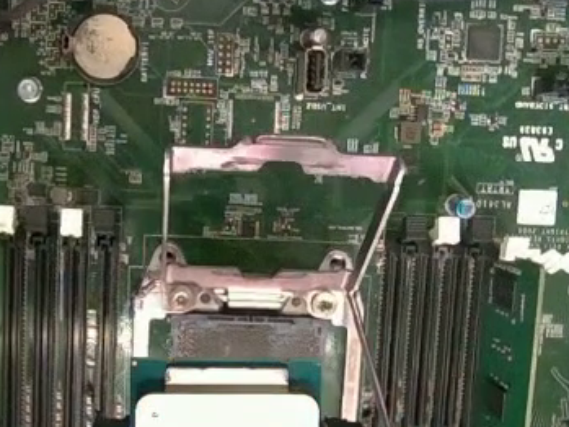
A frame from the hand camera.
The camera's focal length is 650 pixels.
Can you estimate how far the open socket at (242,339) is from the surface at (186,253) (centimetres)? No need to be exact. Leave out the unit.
3
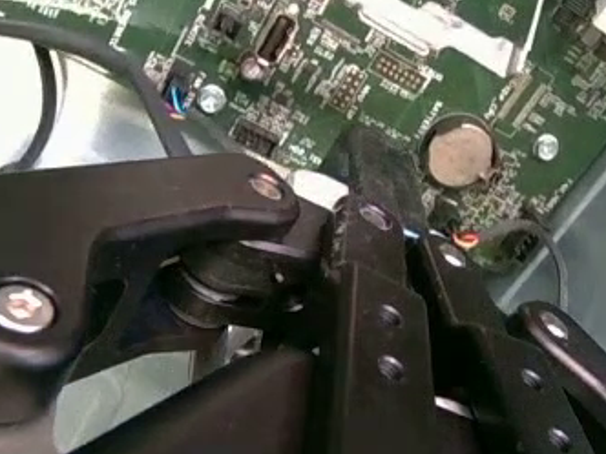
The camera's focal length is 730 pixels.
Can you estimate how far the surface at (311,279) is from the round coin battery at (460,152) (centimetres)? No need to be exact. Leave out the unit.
11
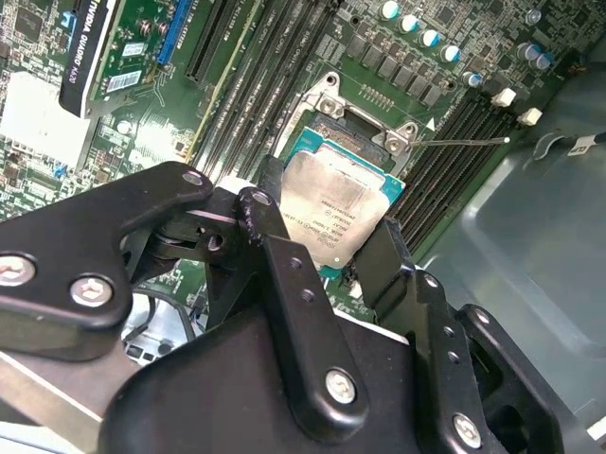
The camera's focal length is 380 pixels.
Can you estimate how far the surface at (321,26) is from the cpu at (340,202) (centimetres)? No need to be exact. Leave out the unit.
11
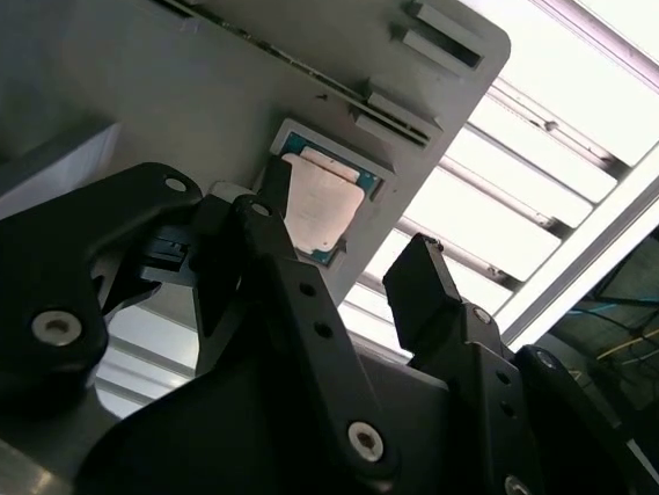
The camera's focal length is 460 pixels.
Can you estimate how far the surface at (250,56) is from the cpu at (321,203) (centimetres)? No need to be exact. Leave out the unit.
7
